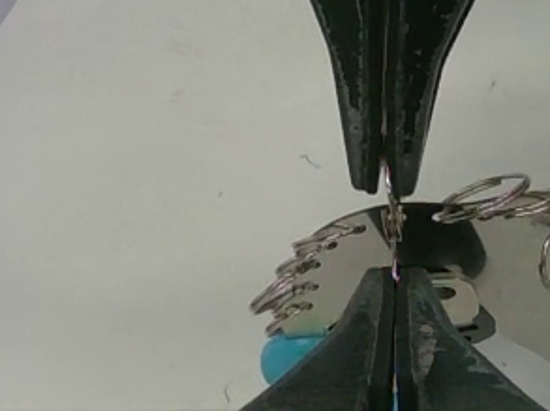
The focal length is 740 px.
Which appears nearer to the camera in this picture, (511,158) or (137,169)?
(511,158)

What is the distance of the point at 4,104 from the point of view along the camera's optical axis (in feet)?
2.072

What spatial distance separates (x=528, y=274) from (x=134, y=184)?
0.355 meters

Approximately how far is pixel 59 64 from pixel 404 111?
1.775 feet

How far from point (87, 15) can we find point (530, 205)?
0.562 m

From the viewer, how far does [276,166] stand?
0.432 metres

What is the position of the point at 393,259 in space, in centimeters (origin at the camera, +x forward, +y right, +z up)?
(16.0, 2.6, -1.2)

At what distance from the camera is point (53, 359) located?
437 mm

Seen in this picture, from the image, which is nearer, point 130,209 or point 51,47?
point 130,209

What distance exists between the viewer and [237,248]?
0.412 meters

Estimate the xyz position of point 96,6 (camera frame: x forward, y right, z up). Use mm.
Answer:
(651, -148, 169)

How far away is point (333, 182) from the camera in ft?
1.323

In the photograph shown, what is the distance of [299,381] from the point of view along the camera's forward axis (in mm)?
90

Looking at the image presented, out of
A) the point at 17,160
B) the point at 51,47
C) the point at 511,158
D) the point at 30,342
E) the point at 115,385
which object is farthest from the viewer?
the point at 51,47

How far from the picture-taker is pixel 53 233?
1.647 ft

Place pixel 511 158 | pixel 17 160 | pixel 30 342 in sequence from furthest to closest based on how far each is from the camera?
pixel 17 160 > pixel 30 342 > pixel 511 158

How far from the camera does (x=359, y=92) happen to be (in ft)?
0.425

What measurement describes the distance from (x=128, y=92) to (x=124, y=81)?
1.6 cm

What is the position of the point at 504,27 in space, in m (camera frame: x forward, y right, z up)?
(0.402, 0.130, 0.102)

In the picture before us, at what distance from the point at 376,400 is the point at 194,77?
458mm

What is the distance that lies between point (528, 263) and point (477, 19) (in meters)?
0.287

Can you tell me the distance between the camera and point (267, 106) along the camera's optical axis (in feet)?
1.536

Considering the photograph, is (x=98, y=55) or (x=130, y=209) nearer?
(x=130, y=209)
